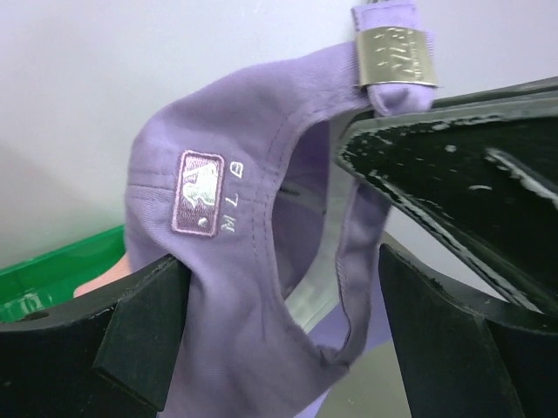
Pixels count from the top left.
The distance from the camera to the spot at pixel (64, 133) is 45.4 cm.
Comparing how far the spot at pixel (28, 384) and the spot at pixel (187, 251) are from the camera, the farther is the spot at pixel (187, 251).
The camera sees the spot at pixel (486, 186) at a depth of 8.2 cm.
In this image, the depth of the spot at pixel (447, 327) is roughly 8.5 cm.
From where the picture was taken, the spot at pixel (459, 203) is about 8.7 cm away.
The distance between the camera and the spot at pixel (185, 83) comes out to 52.5 cm.
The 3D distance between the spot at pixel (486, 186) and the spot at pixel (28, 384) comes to 10.3 cm.
